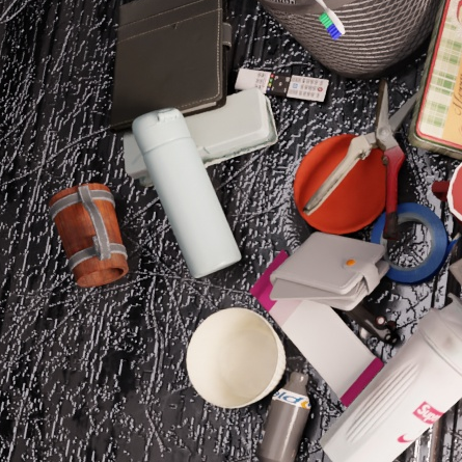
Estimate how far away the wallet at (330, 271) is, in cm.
107.5
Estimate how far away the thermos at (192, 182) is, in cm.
115.1
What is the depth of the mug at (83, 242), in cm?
119.3
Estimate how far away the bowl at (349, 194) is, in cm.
113.1
